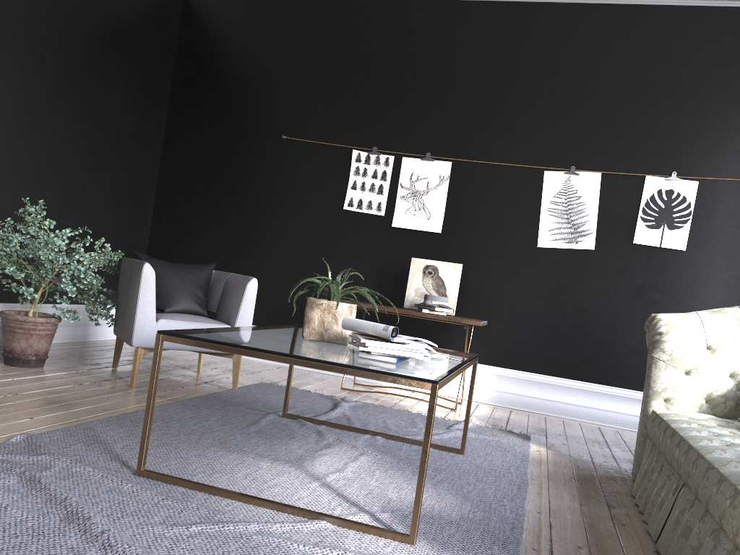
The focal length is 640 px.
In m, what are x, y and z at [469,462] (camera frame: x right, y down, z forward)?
(0.53, 0.91, 3.40)

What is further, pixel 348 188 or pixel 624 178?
pixel 348 188

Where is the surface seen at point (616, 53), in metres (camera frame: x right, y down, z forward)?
(2.07, -2.00, 5.40)

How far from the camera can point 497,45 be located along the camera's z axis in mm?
5660

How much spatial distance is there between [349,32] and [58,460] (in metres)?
4.82

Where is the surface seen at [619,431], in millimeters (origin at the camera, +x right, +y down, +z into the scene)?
(2005, 1130, 5146)

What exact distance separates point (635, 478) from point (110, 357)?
388cm

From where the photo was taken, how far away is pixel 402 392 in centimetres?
547

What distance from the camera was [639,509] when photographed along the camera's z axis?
295 centimetres

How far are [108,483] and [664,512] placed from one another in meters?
2.15

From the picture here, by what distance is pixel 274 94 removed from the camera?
6198 mm

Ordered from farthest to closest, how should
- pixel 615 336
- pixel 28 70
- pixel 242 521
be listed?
pixel 615 336 > pixel 28 70 > pixel 242 521

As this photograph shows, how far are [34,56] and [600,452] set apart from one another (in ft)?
16.3

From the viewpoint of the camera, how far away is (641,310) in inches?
208

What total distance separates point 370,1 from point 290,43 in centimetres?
86

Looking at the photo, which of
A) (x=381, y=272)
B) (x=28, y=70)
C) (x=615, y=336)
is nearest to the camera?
(x=28, y=70)

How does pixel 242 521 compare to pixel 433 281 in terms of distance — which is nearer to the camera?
pixel 242 521

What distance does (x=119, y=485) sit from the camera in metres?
2.30

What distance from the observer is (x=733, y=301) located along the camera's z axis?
510 centimetres

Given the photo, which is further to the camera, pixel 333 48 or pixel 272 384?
pixel 333 48

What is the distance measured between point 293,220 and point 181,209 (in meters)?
1.21

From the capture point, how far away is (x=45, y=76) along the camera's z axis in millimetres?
4936

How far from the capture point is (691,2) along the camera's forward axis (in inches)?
206
